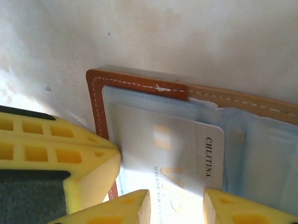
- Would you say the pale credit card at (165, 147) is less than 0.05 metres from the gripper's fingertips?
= yes
